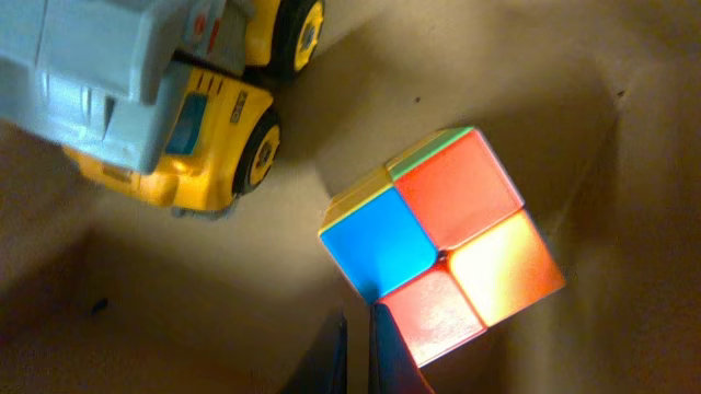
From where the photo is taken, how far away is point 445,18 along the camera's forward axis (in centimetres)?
13.3

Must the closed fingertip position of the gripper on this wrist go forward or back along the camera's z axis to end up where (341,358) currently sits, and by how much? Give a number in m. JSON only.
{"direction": "back", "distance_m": 0.024}

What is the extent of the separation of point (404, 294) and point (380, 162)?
58 mm

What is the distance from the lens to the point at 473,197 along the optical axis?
0.325 ft

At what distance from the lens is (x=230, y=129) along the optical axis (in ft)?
0.339

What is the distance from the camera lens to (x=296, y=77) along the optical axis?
0.137m

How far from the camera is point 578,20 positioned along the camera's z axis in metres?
0.132

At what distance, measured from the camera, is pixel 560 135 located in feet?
0.460

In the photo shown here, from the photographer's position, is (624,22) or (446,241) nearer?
(446,241)

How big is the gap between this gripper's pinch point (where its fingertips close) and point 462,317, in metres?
0.035

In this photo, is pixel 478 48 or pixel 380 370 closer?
pixel 380 370

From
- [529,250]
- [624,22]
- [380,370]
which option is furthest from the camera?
[624,22]

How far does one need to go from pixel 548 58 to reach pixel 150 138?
13.9 cm

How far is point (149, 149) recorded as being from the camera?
7.8cm

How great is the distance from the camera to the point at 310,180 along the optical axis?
0.146 m

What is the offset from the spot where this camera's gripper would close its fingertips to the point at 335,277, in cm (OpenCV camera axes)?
(-0.5, 0.0, 5.9)

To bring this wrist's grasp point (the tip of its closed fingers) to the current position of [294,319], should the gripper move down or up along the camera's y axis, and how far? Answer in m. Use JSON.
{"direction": "down", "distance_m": 0.020}

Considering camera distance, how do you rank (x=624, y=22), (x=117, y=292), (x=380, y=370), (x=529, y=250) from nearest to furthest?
(x=380, y=370) < (x=529, y=250) < (x=624, y=22) < (x=117, y=292)

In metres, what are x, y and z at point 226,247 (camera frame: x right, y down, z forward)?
(-0.052, 0.023, 0.153)

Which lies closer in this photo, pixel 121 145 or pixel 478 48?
pixel 121 145

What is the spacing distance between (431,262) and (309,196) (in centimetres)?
6.3

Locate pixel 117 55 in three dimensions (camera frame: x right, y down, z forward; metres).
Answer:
(-0.044, -0.027, 0.068)

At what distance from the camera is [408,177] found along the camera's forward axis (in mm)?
100

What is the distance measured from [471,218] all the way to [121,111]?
9.0 cm

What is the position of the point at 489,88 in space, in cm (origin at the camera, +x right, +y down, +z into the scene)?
(5.5, -4.2, 13.7)

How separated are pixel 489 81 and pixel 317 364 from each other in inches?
4.75

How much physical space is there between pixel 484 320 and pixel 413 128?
0.075m
